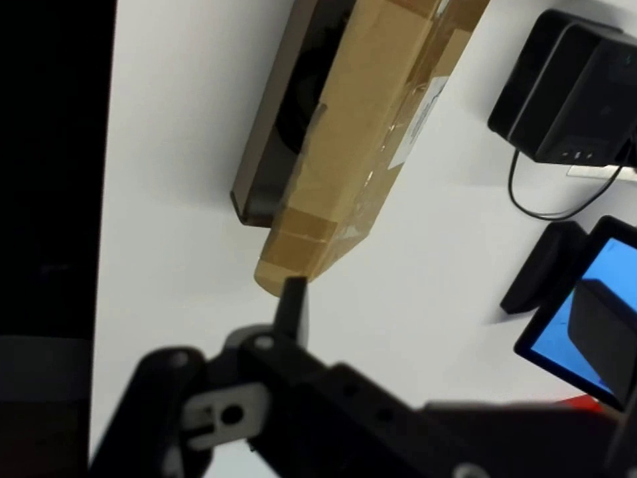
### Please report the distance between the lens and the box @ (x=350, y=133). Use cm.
33 centimetres

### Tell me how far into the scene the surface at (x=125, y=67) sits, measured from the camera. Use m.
0.35 metres

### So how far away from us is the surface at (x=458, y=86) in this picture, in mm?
467 millimetres

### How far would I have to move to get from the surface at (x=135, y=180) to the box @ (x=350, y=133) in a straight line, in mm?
186 millimetres

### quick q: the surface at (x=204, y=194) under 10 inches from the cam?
Nope

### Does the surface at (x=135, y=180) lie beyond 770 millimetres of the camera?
Nope

